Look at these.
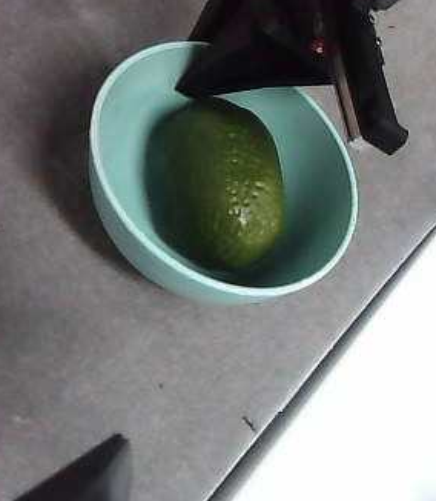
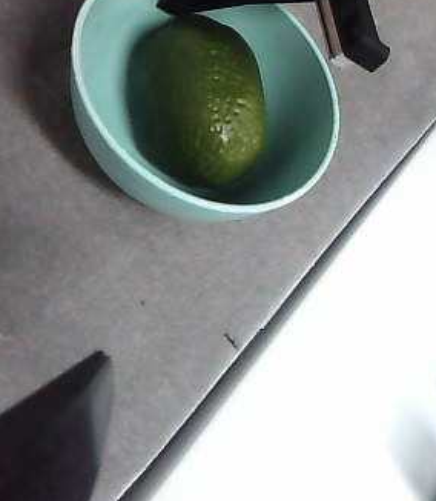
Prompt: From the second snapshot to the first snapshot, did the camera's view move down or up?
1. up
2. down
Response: 1.

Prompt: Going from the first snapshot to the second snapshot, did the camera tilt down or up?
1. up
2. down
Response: 2.

